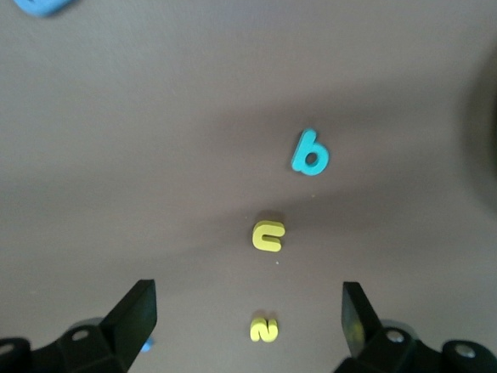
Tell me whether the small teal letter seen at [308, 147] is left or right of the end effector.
right

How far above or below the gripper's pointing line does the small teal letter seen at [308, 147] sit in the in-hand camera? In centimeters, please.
6.7 cm up

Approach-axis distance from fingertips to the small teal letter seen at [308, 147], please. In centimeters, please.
roughly 8.6 cm

